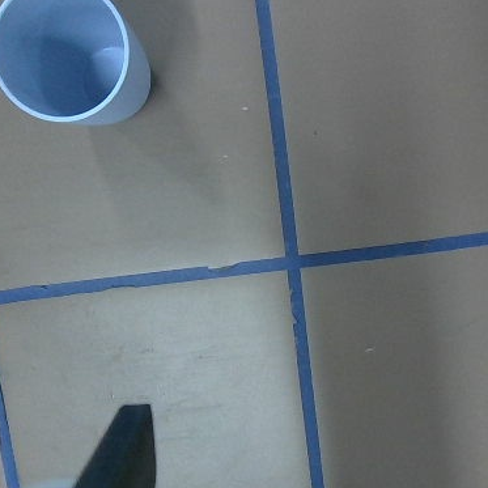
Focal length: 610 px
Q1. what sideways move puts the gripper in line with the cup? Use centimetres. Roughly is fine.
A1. 17 cm to the left

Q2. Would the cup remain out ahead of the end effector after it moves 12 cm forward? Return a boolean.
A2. true

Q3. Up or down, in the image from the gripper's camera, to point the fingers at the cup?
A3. up

